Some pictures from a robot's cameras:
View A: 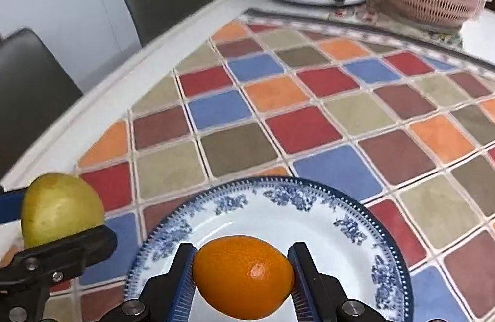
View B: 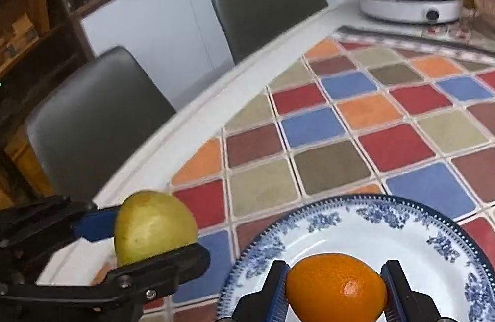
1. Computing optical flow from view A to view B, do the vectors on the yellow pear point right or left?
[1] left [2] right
2
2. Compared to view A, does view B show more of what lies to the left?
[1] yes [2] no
1
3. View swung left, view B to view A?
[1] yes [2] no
2
